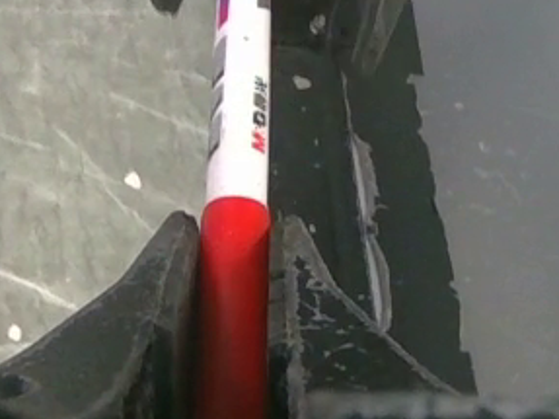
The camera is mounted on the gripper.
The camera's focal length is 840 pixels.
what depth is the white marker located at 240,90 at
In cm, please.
14.0cm.
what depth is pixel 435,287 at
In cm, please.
50.7cm.
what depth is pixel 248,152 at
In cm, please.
13.4cm.
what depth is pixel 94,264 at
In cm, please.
45.9cm.
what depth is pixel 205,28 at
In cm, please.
54.1cm.
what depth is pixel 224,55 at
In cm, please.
14.4cm.
